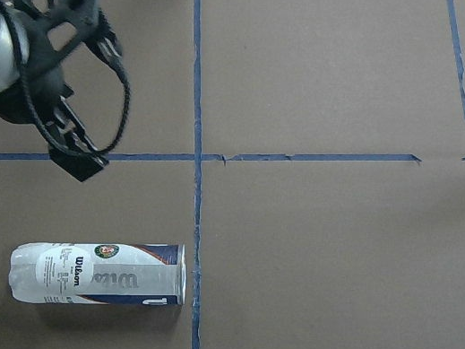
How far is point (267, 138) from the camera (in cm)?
90.5
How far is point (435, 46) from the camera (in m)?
0.971
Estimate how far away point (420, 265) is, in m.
0.844
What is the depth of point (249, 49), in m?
0.964
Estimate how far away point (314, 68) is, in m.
0.952
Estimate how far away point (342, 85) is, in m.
0.939
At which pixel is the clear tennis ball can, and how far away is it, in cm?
(40, 272), 76.2 cm
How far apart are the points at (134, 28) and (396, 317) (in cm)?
58.1
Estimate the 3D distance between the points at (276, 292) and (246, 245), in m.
0.076
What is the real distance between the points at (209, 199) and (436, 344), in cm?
35.6
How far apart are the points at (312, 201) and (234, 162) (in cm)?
12.4
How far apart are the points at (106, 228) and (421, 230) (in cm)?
43.3
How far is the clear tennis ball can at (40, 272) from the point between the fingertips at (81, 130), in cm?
19.3
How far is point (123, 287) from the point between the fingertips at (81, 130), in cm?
21.1
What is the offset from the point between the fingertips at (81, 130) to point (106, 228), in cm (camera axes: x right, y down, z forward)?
-0.5, 10.4, 18.6
